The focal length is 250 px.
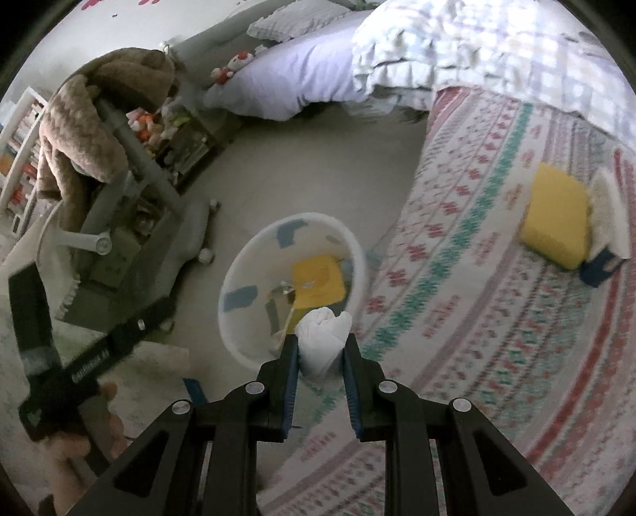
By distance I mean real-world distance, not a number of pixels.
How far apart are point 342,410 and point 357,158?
0.77m

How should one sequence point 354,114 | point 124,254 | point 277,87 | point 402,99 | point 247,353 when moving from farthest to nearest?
point 124,254 → point 354,114 → point 277,87 → point 402,99 → point 247,353

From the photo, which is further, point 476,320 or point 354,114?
point 354,114

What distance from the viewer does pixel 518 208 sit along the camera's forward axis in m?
0.16

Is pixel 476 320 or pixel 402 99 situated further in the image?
pixel 402 99

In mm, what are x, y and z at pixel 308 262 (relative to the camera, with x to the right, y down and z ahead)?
(-15, -23, 332)

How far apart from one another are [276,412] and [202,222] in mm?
955

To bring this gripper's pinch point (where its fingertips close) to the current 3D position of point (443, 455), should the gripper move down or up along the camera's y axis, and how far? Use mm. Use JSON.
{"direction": "down", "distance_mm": 19}

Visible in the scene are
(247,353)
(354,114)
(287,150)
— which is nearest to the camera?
(247,353)

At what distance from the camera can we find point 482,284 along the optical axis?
15.8 centimetres

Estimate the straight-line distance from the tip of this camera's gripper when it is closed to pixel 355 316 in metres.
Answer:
0.07

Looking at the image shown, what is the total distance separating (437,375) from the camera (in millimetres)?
149

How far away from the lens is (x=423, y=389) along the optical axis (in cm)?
14.9

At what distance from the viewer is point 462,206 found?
18.9 centimetres

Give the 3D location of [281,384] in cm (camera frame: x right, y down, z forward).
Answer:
(-1.4, 3.7, 8.1)

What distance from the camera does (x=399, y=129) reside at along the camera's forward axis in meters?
0.72

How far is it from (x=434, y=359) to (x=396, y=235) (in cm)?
11.1

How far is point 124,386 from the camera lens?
394 mm

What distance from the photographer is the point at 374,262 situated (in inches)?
8.52

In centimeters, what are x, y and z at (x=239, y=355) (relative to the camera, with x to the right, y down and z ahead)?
(-8.4, 8.1, 24.1)

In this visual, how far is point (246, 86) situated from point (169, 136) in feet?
2.11

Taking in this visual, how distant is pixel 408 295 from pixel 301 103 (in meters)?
0.81

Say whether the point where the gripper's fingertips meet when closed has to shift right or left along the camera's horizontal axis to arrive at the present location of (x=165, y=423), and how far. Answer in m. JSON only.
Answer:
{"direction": "left", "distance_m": 0.047}

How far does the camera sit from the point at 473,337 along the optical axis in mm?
148

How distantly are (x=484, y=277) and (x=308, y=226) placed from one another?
20.3 centimetres

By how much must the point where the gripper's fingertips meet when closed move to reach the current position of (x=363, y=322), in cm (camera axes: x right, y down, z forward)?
(3.4, -0.2, 6.2)

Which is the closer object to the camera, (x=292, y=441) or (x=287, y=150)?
(x=292, y=441)
